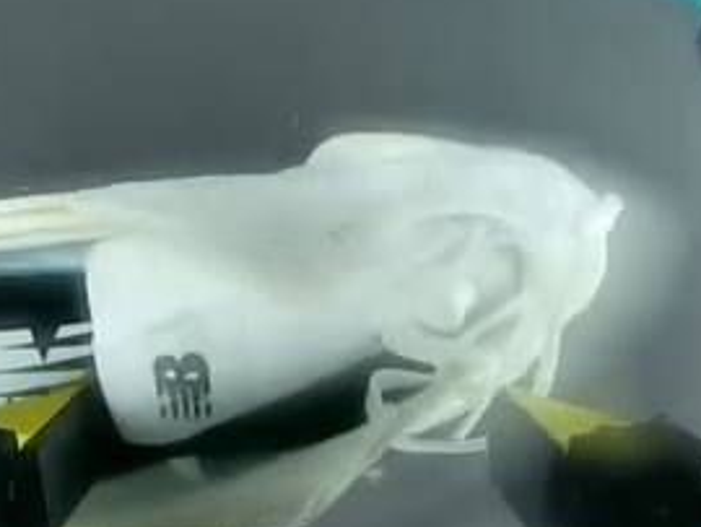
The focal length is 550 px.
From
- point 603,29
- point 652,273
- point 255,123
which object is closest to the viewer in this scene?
point 255,123

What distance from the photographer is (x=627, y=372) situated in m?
0.322

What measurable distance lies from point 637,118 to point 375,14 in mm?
203

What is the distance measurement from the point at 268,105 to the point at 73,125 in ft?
0.232

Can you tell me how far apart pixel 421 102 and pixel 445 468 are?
0.555 feet

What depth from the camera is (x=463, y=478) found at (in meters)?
0.256

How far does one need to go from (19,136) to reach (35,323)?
6.8 centimetres

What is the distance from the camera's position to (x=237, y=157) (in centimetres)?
18.9

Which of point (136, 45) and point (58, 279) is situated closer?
point (58, 279)

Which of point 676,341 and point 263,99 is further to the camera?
point 676,341

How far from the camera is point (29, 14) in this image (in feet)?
0.483

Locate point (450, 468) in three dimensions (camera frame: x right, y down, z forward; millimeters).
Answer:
(49, 100, 251)

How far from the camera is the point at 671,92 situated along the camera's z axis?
336 millimetres

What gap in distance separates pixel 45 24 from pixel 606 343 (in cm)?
32.7

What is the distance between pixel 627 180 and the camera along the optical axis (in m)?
0.306

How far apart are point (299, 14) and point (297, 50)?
0.015 meters

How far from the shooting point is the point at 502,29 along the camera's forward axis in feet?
0.813

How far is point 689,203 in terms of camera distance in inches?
13.89

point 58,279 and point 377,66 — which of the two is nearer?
point 58,279

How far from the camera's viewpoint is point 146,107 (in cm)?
17.1

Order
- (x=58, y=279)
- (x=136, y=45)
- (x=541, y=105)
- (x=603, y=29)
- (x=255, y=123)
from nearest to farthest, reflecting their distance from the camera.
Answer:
(x=58, y=279)
(x=136, y=45)
(x=255, y=123)
(x=541, y=105)
(x=603, y=29)

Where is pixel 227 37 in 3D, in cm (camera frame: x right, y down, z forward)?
(-4.4, -8.1, 18.3)

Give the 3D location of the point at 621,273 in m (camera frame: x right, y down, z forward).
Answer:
(0.166, 0.010, 0.308)
